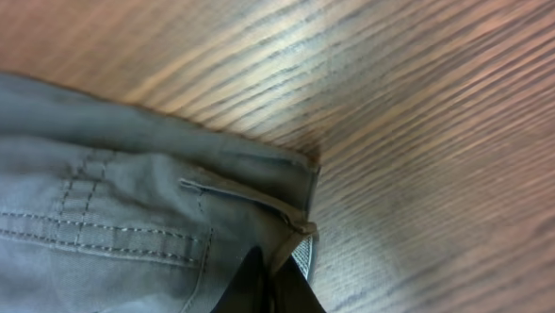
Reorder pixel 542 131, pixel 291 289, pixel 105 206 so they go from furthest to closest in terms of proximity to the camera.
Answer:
1. pixel 105 206
2. pixel 542 131
3. pixel 291 289

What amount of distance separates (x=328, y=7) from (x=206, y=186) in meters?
0.109

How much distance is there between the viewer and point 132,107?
6.67 inches

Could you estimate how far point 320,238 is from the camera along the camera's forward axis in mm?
172

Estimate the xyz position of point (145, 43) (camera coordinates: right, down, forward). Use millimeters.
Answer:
(-71, -61, 162)

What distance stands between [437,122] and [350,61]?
5.2 centimetres

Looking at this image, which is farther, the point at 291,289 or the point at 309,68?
the point at 309,68

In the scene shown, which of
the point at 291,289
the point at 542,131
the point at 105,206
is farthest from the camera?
the point at 105,206

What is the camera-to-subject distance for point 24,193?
0.179m

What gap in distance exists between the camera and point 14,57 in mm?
173

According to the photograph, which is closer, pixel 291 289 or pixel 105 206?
pixel 291 289

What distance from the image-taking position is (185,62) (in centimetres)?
16.2

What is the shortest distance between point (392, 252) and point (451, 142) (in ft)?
0.213

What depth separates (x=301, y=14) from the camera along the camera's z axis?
0.150m

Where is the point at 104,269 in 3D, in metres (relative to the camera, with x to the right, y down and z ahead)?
(-0.099, 0.064, 0.171)

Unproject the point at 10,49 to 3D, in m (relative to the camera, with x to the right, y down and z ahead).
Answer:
(-0.157, -0.063, 0.173)

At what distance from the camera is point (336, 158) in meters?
0.162

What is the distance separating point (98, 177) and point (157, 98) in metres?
0.058

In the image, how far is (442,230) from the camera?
16.2 centimetres

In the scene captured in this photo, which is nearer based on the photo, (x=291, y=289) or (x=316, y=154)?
(x=291, y=289)

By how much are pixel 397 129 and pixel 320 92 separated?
0.140ft

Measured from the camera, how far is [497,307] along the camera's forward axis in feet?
0.546

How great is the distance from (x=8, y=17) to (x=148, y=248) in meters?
0.155
